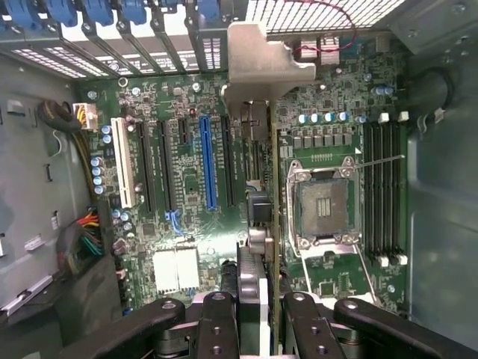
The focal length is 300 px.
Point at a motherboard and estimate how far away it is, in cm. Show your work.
Position in the image: (173, 164)
Endpoints: (94, 178), (405, 176)
Apparent size = √((405 − 94)² + (178 − 176)²) = 311 px
True size ≈ 31.6 cm
Depth = focal length × true size / apparent size = 300 × 31.6 / 311 = 30.5 cm
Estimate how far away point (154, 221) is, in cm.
30.0
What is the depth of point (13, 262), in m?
0.19
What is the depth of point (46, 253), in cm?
22.1
